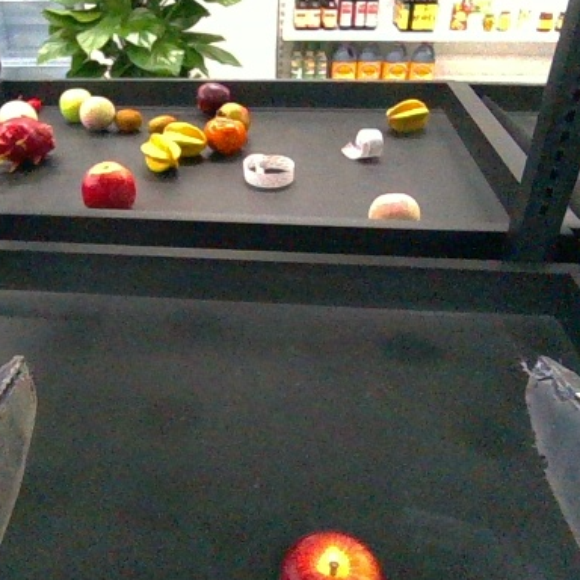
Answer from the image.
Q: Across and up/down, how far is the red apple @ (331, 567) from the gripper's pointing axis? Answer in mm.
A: right 75, then down 364
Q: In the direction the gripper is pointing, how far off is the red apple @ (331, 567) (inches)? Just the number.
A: 7.3
